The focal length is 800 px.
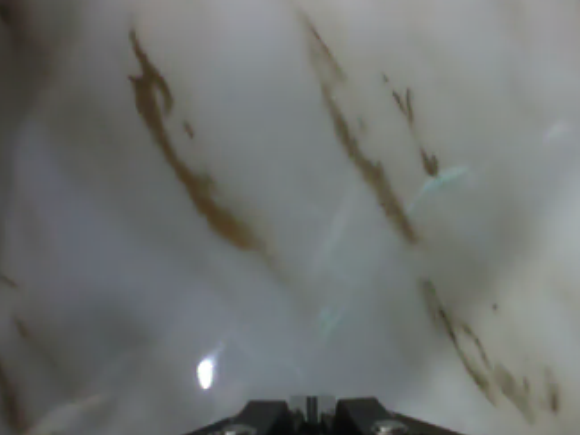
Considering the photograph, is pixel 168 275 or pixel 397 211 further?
pixel 168 275

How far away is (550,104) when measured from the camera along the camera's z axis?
0.314 metres

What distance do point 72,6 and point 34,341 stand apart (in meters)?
0.160

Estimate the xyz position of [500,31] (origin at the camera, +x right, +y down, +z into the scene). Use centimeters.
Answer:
(8.4, -7.4, 31.6)

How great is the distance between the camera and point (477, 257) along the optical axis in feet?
1.084

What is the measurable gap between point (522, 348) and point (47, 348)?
22.1 cm

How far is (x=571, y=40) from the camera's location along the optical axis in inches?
12.16

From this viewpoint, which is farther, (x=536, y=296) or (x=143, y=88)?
(x=143, y=88)

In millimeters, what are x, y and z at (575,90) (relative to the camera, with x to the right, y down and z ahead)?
(112, -50, 311)

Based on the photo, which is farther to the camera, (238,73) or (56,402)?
(56,402)

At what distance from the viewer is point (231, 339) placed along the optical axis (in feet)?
1.205

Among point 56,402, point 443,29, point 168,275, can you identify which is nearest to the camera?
point 443,29

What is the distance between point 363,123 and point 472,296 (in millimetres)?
85

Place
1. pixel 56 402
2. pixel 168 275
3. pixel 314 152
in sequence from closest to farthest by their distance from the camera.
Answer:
pixel 314 152 → pixel 168 275 → pixel 56 402

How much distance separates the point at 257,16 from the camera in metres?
0.344

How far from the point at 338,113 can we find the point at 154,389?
6.11 inches

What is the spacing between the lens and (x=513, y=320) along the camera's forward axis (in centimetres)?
32.9

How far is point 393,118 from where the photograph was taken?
33.3 cm

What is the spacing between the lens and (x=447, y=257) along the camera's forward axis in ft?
1.096

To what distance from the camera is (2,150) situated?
388 millimetres

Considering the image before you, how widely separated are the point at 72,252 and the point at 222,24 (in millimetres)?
129

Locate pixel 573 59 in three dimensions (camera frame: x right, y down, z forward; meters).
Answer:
(0.111, -0.062, 0.310)
